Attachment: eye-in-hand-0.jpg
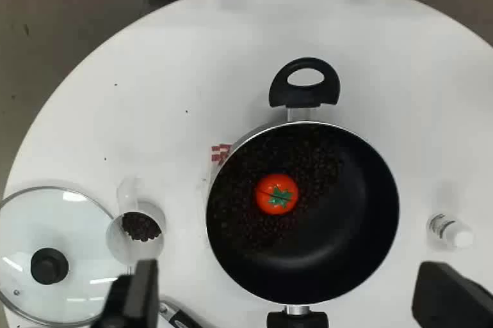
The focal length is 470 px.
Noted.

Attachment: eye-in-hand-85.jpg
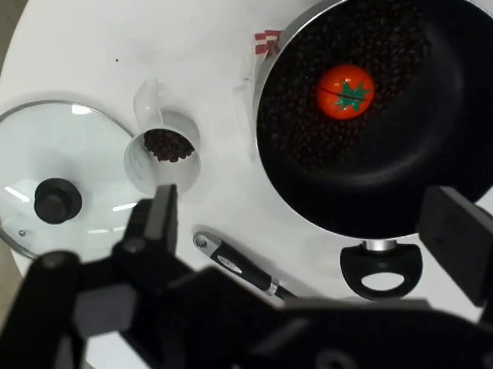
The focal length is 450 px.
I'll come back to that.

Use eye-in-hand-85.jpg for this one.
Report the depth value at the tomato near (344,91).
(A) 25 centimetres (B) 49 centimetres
(B) 49 centimetres
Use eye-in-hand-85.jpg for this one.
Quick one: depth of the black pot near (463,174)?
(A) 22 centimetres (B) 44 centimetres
(B) 44 centimetres
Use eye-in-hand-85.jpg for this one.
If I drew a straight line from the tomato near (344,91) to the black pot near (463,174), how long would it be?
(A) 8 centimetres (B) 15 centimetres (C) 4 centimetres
(B) 15 centimetres
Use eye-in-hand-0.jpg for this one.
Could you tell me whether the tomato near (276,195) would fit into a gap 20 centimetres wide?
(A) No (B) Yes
(B) Yes
